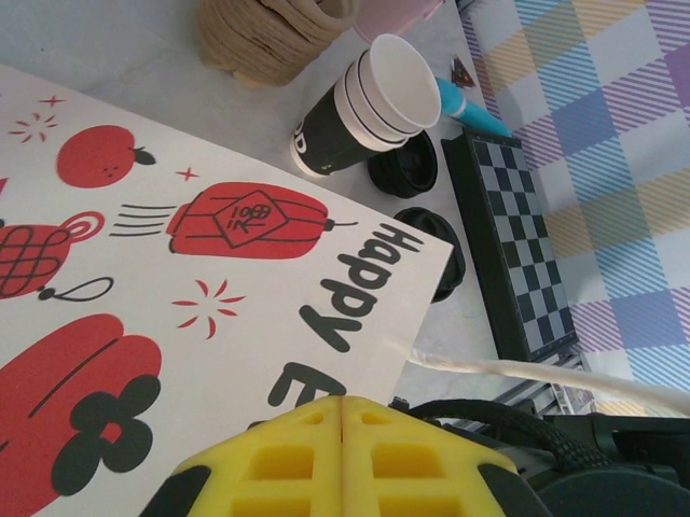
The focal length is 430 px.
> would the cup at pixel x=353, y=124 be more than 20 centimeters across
no
